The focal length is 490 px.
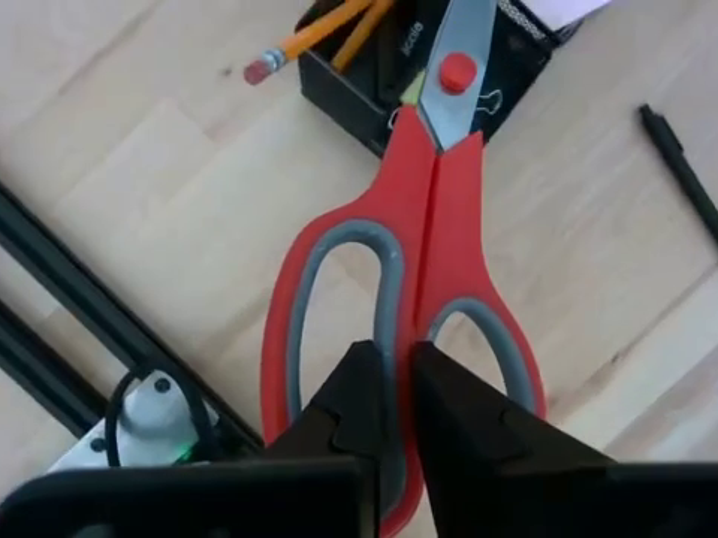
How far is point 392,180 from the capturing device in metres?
0.113

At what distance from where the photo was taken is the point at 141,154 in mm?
295

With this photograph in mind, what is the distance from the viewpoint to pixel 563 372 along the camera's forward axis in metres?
0.332

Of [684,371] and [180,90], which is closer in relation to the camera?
[180,90]

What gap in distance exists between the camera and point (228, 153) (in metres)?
0.298

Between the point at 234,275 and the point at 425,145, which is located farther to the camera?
the point at 234,275

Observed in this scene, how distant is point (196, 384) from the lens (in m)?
0.300

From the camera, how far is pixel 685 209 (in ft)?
1.054

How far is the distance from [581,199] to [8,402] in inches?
15.48

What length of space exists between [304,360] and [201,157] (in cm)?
14.5

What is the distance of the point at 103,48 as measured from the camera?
0.936 feet

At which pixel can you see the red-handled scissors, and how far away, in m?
(415,269), 0.108 m

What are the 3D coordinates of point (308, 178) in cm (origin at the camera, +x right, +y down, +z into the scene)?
(-3.2, -5.7, 30.4)

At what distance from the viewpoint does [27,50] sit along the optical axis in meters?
0.282

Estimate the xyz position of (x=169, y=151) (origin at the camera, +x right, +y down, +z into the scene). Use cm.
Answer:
(-11.7, -7.2, 29.6)

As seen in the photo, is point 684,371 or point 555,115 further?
point 684,371

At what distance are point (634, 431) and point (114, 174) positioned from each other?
1.278 feet

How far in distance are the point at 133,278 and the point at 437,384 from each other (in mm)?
272
